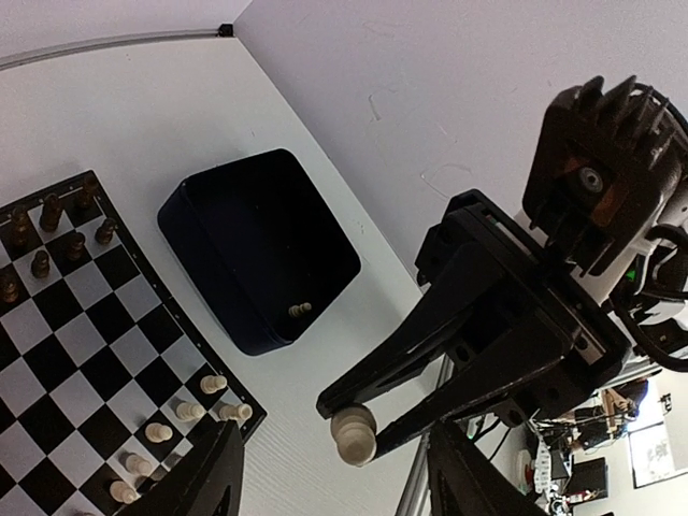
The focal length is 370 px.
> Tell me how far into the scene the spot at (x=587, y=477) sits, measured from the camera.
approx. 314.9 centimeters
> Measure how far the spot at (x=297, y=463) and the spot at (x=539, y=309) are from each other.
approx. 31.8 centimeters
> Which of the spot at (x=590, y=229) and the spot at (x=539, y=309) is the camera farther from?
the spot at (x=539, y=309)
> What's the z-distance of the spot at (x=243, y=231) from the camera?
approx. 41.4 centimeters
> Of the spot at (x=183, y=449) and the spot at (x=297, y=463), which has the smaller depth?
the spot at (x=183, y=449)
> How far does the camera sit from the spot at (x=90, y=477)?
approx. 18.5 centimeters
> Estimate how far the spot at (x=590, y=229) lies from the spot at (x=183, y=449) in the physical scene.
approx. 30.1 centimeters
